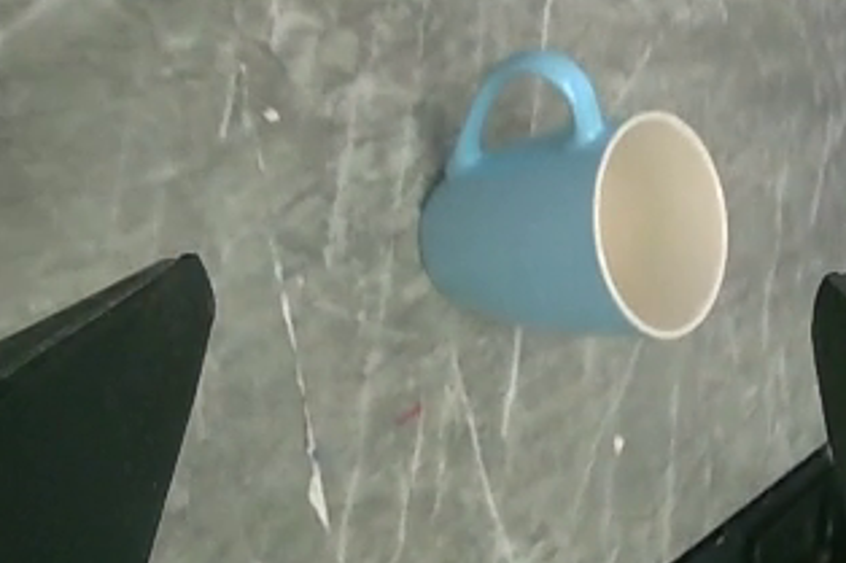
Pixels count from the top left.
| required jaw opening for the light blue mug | 115 mm |
